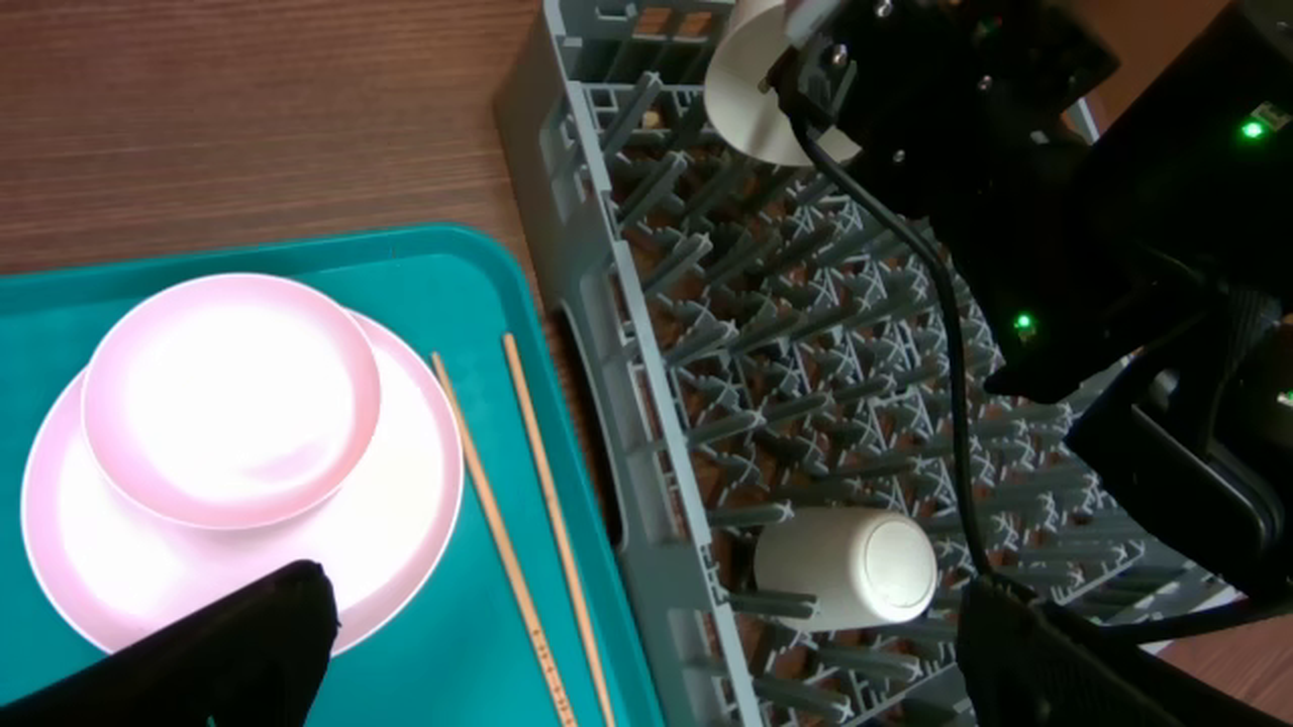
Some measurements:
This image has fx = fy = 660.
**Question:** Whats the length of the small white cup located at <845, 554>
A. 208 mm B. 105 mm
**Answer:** B.

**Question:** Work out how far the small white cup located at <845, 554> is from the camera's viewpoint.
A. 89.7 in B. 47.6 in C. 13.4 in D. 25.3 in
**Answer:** C.

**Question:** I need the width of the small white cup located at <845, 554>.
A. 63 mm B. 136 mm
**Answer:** A.

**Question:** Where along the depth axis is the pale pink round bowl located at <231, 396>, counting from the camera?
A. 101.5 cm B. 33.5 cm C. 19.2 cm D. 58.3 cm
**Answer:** B.

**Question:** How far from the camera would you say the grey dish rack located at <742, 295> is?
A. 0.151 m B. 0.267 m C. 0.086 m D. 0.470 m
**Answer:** D.

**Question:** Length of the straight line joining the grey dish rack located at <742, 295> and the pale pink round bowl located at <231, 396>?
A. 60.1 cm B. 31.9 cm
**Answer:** B.

